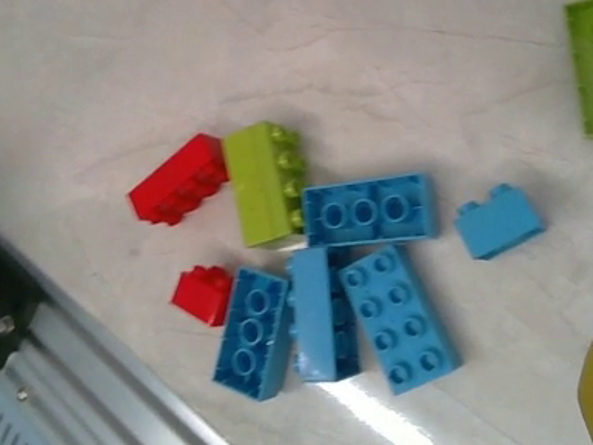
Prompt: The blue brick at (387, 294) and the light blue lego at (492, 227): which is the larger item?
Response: blue brick

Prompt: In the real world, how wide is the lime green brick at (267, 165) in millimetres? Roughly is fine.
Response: 40

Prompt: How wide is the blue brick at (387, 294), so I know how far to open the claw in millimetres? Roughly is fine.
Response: 34

